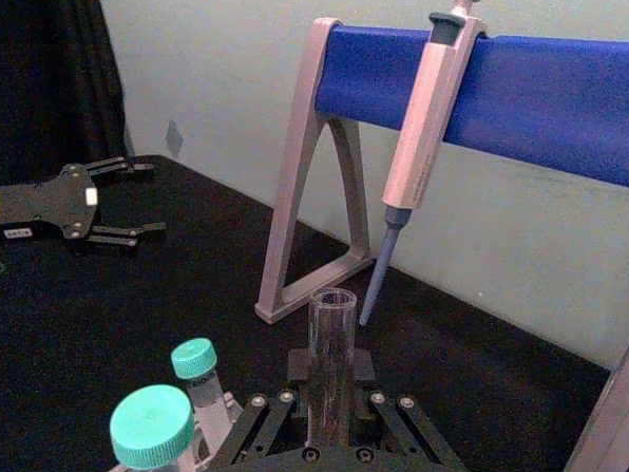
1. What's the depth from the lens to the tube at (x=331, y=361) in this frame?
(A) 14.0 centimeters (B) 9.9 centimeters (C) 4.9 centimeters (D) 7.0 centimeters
A
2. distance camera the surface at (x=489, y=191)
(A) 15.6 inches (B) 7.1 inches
A
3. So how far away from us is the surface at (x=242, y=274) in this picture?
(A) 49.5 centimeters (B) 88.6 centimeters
A
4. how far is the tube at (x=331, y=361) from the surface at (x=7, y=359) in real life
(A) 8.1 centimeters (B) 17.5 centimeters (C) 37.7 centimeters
C
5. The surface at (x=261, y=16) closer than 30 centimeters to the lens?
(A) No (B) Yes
A
